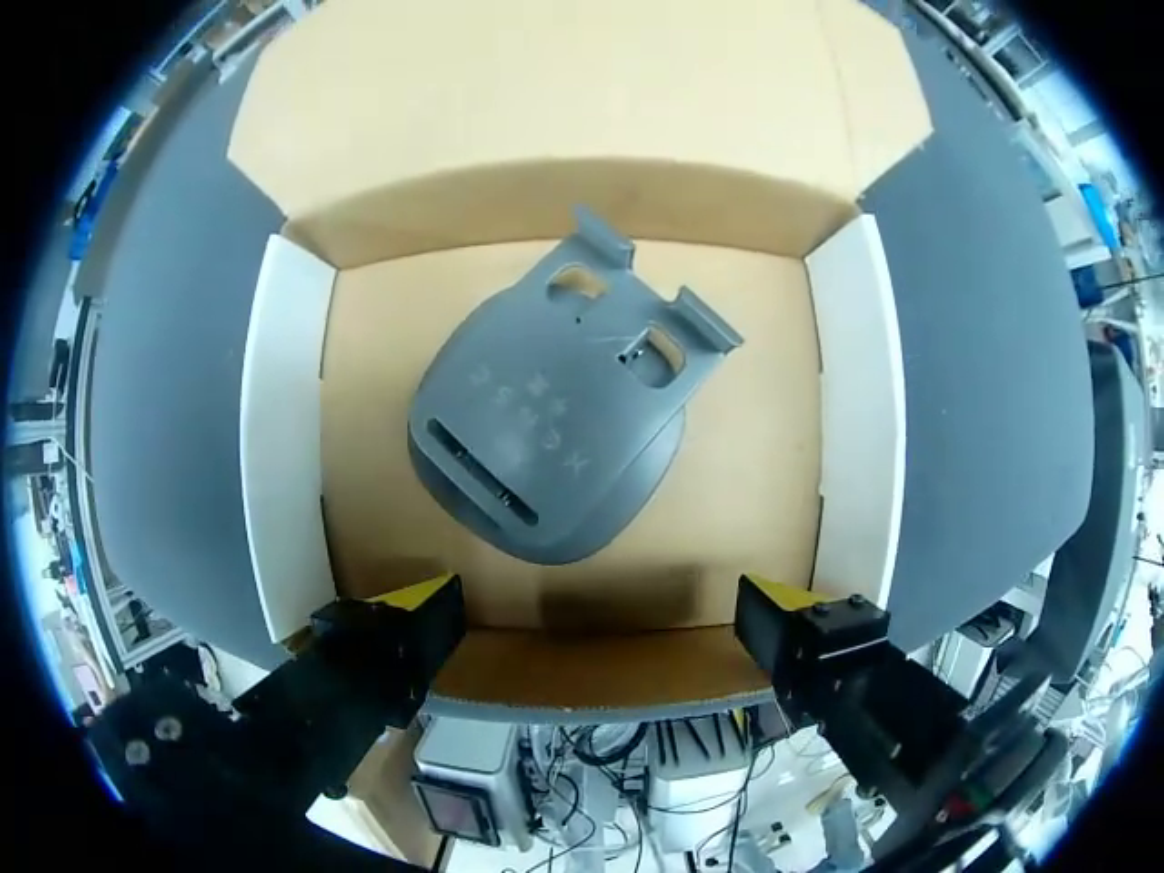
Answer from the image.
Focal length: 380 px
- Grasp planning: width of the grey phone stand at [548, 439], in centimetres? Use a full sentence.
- The estimated width of the grey phone stand at [548, 439] is 7.6 cm.
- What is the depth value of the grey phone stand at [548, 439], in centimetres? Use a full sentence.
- Seen from the camera, the grey phone stand at [548, 439] lies at a depth of 10.4 cm.
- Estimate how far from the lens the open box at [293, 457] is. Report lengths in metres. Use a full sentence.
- The open box at [293, 457] sits 0.107 m from the camera.
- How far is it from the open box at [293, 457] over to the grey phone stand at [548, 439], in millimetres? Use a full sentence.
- Measured in 3D, the distance from the open box at [293, 457] to the grey phone stand at [548, 439] is 98 mm.
